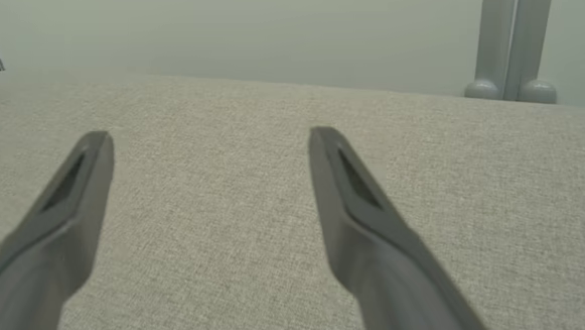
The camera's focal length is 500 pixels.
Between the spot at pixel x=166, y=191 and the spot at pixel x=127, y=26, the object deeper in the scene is the spot at pixel x=127, y=26.
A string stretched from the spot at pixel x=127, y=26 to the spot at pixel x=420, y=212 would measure 71.2cm.
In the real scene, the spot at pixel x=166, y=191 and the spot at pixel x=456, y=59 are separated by 50.7cm, point to point.
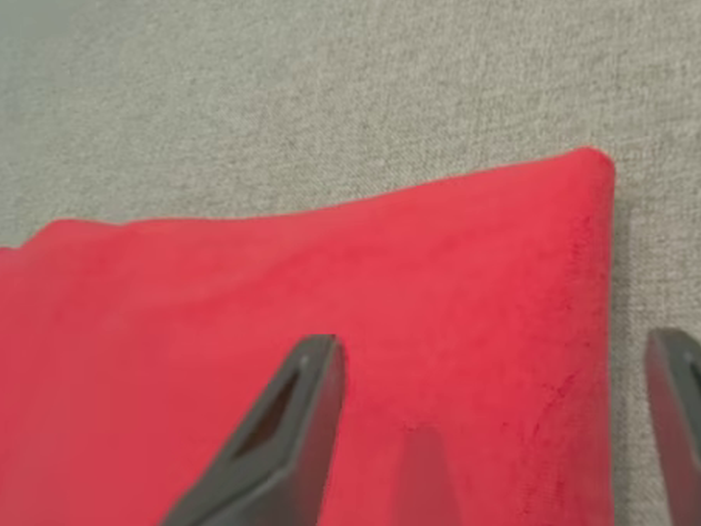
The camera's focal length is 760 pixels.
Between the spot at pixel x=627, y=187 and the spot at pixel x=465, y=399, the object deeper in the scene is the spot at pixel x=627, y=187.
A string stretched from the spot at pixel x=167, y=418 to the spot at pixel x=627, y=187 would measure 10.9cm.
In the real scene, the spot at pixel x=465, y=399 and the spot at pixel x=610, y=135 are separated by 7.6cm, point to point.
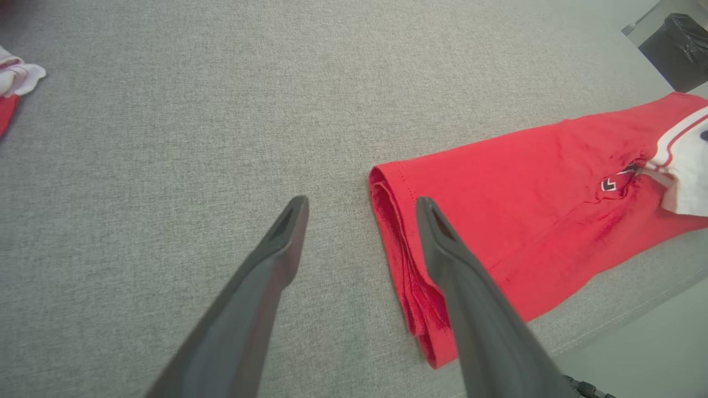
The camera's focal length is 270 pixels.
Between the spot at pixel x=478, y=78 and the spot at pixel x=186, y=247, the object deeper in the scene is the spot at pixel x=478, y=78.
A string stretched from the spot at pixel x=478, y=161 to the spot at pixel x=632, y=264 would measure 20.1cm.
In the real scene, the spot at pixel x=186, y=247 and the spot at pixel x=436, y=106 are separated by 22.4cm, point to point.
